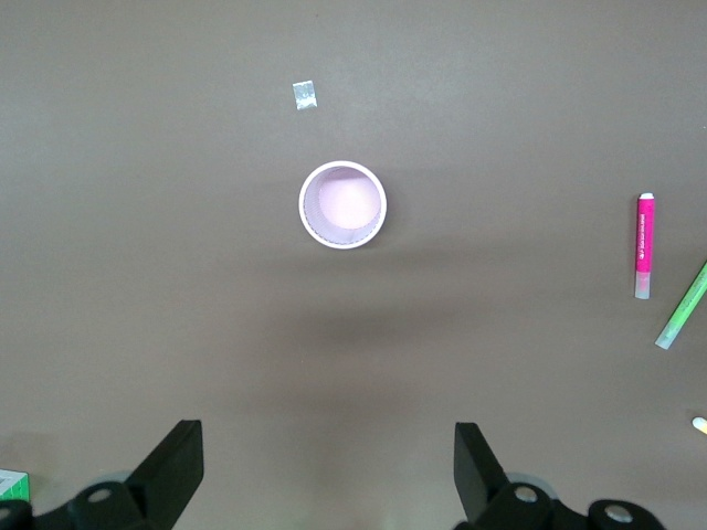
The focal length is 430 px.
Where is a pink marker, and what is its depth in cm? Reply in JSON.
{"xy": [646, 201], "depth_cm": 50.9}
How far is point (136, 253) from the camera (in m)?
0.563
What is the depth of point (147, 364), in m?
0.603
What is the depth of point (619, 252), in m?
0.531
